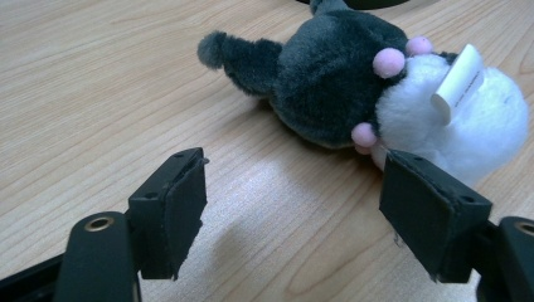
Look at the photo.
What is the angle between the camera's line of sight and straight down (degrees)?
33

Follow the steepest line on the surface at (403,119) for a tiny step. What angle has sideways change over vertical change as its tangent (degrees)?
28

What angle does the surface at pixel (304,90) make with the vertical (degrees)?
40

